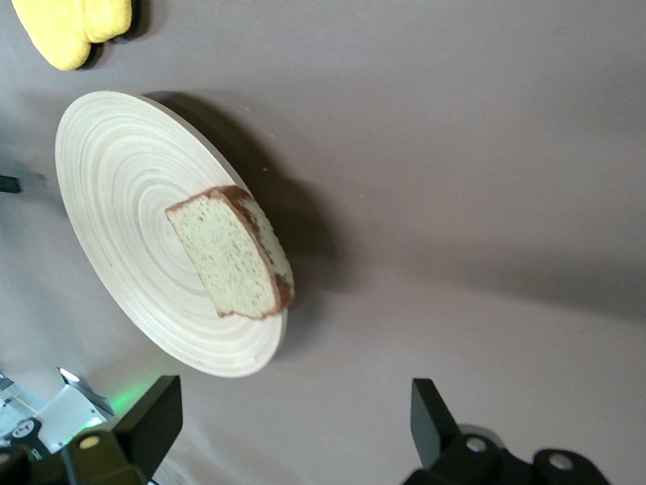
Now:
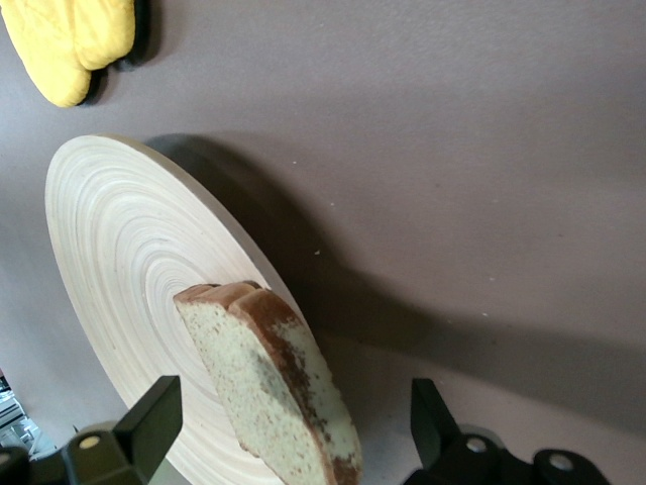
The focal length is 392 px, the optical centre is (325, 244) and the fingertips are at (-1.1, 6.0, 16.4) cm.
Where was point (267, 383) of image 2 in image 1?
[236, 239]
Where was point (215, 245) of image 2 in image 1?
[196, 165]
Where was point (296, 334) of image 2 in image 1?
[251, 205]
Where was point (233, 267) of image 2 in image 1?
[209, 180]
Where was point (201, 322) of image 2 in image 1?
[188, 220]
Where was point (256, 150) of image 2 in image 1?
[221, 101]
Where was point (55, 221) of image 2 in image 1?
[62, 163]
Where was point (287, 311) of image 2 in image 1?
[245, 194]
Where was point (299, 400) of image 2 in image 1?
[254, 239]
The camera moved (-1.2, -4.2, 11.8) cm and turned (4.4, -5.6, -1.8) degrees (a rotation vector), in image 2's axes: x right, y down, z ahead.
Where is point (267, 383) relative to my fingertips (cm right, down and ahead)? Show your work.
Match in image 1: (236, 239)
Lens distortion: small
With the camera's turn undone = (236, 239) rotated by (-4.4, 5.6, 1.8) degrees = (275, 267)
Shift in y = 267 - 383 = -116 px
Pixels from centre = 267 - 244 = 23 px
Depth = (focal length * move down - pixels from centre * move ahead) / shift = (392 * (-4.2) - 23 * 11.8) / (-116) = (-1646.4 - 271.4) / (-116) = -1917.8 / (-116) = 16.5 cm
Right of the camera = (x - centre x) * depth / focal length = (267 - 325) * 16.5 / 392 = -2.4 cm
Down from the camera = (y - centre y) * depth / focal length = (383 - 244) * 16.5 / 392 = 5.9 cm
From the fingertips = (right, down, depth) - fingertips = (-2.4, 5.9, 16.5) - (-1.1, 6.0, 16.4) = (-1.3, -0.1, 0.1) cm
Between the fingers? yes
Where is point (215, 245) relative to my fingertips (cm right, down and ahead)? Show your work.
Match in image 1: (196, 165)
Lens distortion: small
With the camera's turn undone = (196, 165) rotated by (-4.4, 5.6, 1.8) degrees = (241, 194)
Shift in y = 194 - 245 = -51 px
Pixels from centre = 194 - 244 = -50 px
Depth = (focal length * move down - pixels from centre * move ahead) / shift = (392 * (-4.2) - (-50) * 11.8) / (-51) = (-1646.4 - (-590)) / (-51) = -1056.4 / (-51) = 20.7 cm
Right of the camera = (x - centre x) * depth / focal length = (215 - 325) * 20.7 / 392 = -5.8 cm
Down from the camera = (y - centre y) * depth / focal length = (245 - 244) * 20.7 / 392 = 0.1 cm
From the fingertips = (right, down, depth) - fingertips = (-5.8, 0.1, 20.7) - (-1.1, 6.0, 16.4) = (-4.7, -5.9, 4.3) cm
Between the fingers? no
